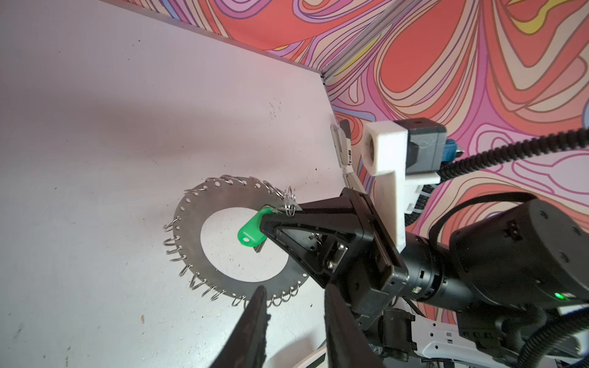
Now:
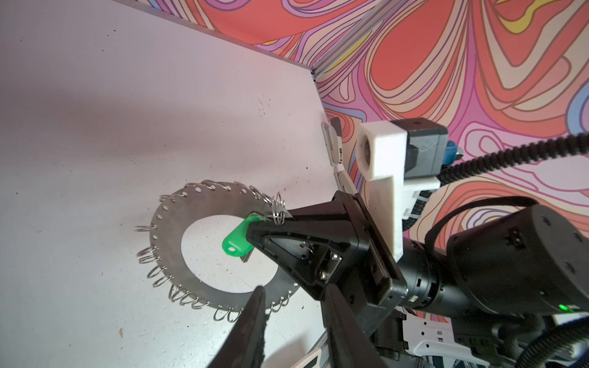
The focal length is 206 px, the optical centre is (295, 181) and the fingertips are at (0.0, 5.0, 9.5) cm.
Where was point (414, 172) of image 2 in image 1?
[415, 168]
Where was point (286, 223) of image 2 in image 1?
[296, 215]
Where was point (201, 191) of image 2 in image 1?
[219, 185]
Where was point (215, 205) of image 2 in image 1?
[232, 198]
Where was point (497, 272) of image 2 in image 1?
[497, 263]
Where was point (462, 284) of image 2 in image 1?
[464, 277]
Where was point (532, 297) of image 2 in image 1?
[530, 286]
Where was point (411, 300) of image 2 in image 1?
[415, 291]
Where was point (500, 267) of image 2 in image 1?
[499, 259]
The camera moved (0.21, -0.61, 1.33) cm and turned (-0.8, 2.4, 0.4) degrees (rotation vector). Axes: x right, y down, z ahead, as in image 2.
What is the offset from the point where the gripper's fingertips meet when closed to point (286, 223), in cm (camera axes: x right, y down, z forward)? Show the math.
Match in image 1: (296, 215)
Lens distortion: small
Without the rotation = (296, 215) rotated by (0.8, -2.4, -0.4) degrees = (288, 212)
Shift in y = 212 - 223 = -11 px
Pixels from centre = 212 - 181 = 31 px
Depth = (focal length * move down - pixels from centre * move ahead) / shift = (206 * (-0.61) - 31 * 1.33) / (-11) = (-125.66 - 41.23) / (-11) = -166.89 / (-11) = 15.2 cm
Right of the camera: about -0.7 cm
Down from the camera: about 2.9 cm
Offset = (right, down, depth) - fingertips = (-0.7, 2.9, 15.2) - (0.0, 5.0, 9.5) = (-0.7, -2.1, 5.7) cm
Between the fingers? no
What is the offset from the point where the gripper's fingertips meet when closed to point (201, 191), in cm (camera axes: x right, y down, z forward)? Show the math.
Match in image 1: (219, 185)
Lens distortion: small
Without the rotation = (219, 185) rotated by (0.8, -2.4, -0.4) degrees = (209, 183)
Shift in x = 209 - 201 = 8 px, too small to triangulate
Estimated depth: about 15.7 cm
Right of the camera = (x - centre x) * depth / focal length = (201 - 295) * 15.7 / 206 = -7.2 cm
Down from the camera = (y - centre y) * depth / focal length = (191 - 181) * 15.7 / 206 = 0.8 cm
Offset = (right, down, depth) - fingertips = (-7.2, 0.8, 15.7) - (0.0, 5.0, 9.5) = (-7.2, -4.2, 6.2) cm
Between the fingers? no
